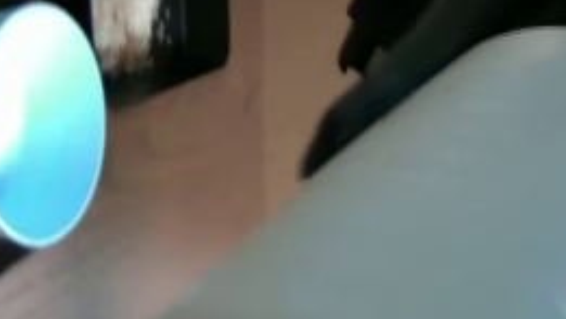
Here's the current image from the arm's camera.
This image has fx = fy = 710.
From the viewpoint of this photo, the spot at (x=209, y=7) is 68 centimeters away.
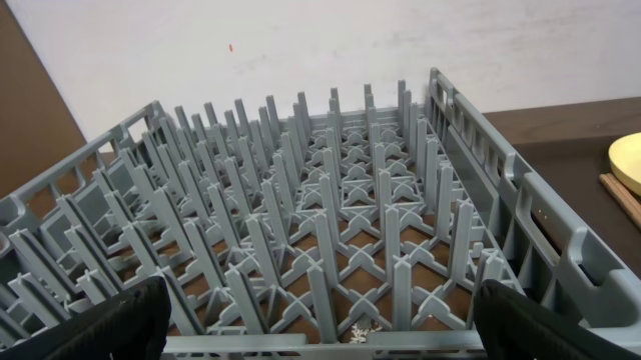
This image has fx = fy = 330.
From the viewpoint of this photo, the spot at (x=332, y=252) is 27 centimeters away.
